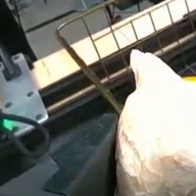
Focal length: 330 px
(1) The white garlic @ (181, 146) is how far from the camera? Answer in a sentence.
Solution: Looking through the camera, the white garlic @ (181, 146) is about 8.3 centimetres away.
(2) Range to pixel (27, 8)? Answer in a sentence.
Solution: The depth at pixel (27, 8) is 305.8 centimetres.
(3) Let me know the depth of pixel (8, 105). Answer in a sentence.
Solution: Relative to the camera, pixel (8, 105) sits at a depth of 45.8 centimetres.
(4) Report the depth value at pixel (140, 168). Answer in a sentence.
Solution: From the viewpoint of this photo, pixel (140, 168) is 8.7 centimetres away.
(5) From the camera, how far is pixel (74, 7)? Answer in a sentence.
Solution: The distance from the camera to pixel (74, 7) comes out to 273.4 centimetres.
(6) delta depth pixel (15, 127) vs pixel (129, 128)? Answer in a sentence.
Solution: Pixel (15, 127) is more remote from the camera than pixel (129, 128) by 32.5 centimetres.
